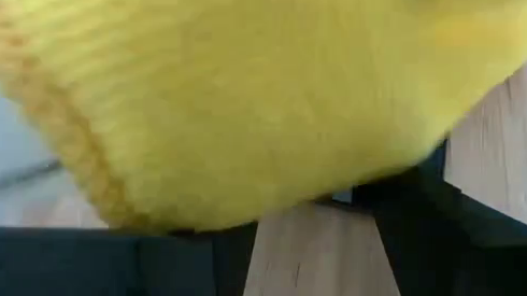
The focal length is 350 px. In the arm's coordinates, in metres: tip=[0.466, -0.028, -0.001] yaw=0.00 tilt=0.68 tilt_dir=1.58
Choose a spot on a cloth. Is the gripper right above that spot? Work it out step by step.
Cloth: pixel (260, 59)
Going straight down, the gripper lands at: (315, 167)
Offset right in the picture ~ -0.013 m
Offset up in the picture ~ 0.013 m
Picture right, in the arm's axes = (cos(yaw), sin(yaw)) = (cos(0.00), sin(0.00)) = (1.000, 0.000)
Picture up, in the arm's axes = (-sin(yaw), cos(yaw)) = (0.000, 1.000)
Move = offset right * picture right + offset up * picture up = -0.013 * (1.000, 0.000) + 0.013 * (0.000, 1.000) = (-0.013, 0.013) m
Target = tip + move = (0.466, -0.028) + (-0.013, 0.013) = (0.453, -0.015) m
Distance to move = sqrt((-0.013)**2 + 0.013**2) = 0.018 m
Lined up (within 0.02 m)? 0.018 < 0.02, so yes
